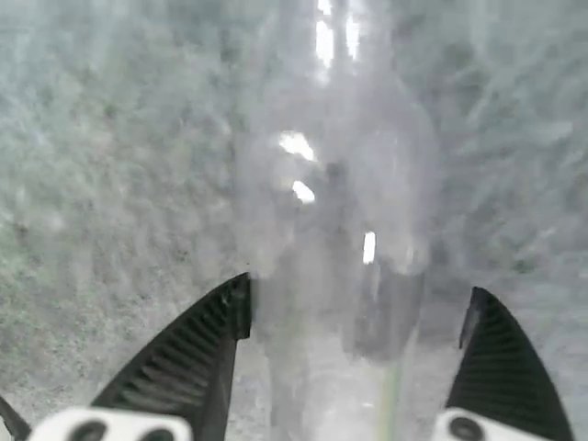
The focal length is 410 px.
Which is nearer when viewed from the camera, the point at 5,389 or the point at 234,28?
the point at 234,28

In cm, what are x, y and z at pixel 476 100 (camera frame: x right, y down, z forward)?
(4.1, -2.8, 9.8)

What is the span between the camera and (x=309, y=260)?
0.380ft

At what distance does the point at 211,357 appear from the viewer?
0.310 feet

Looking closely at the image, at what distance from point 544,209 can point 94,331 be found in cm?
15.4

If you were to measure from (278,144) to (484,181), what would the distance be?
5.3 centimetres

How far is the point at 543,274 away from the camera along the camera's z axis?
11.7 cm

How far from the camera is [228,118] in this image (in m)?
0.110

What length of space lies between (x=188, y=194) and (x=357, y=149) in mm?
53

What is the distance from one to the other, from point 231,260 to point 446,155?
7.0 cm

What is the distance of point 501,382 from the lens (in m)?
0.084

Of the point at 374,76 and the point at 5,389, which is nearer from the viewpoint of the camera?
the point at 374,76

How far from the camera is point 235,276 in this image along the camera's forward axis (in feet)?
0.428

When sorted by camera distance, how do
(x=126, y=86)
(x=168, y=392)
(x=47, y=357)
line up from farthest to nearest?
(x=47, y=357), (x=126, y=86), (x=168, y=392)

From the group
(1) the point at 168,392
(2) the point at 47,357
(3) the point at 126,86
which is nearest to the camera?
(1) the point at 168,392

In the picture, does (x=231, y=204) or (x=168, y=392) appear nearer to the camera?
(x=168, y=392)

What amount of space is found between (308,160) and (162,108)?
4.3 centimetres

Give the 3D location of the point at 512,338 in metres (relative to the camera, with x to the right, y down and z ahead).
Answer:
(0.048, 0.027, 0.096)

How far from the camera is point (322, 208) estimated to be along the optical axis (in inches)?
4.22

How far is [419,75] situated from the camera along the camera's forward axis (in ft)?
0.321

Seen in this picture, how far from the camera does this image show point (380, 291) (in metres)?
0.117

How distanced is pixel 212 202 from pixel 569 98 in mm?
95

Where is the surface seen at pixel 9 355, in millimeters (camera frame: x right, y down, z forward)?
(-119, 54, 167)
